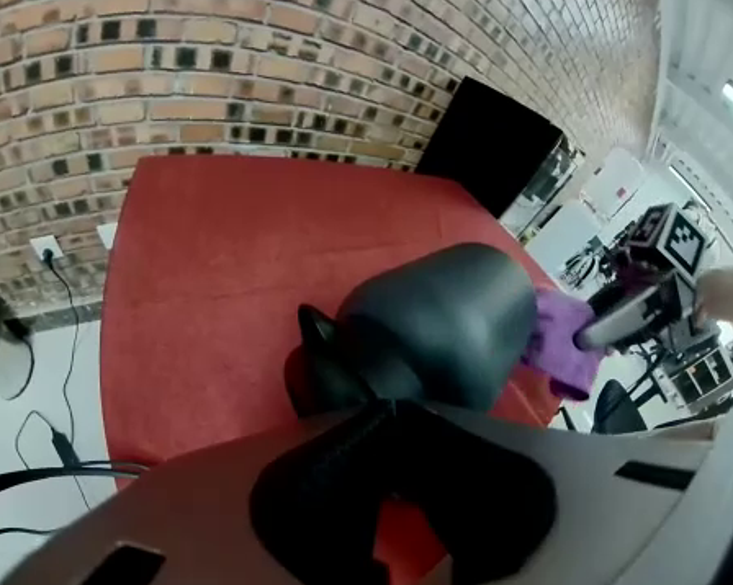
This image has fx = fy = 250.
The depth of pixel (342, 286) exceeds that of the kettle at (436, 327) by 15.9 cm.
Looking at pixel (413, 95) and the cloth at (565, 343), what sits nearer the lens is the cloth at (565, 343).
A straight line from the kettle at (436, 327) to the cloth at (565, 343) would be 18.4 cm long.
Measured from the camera, pixel (530, 75) is 68.2 cm away.
The camera sees pixel (236, 84) at a depth of 42.7 cm.
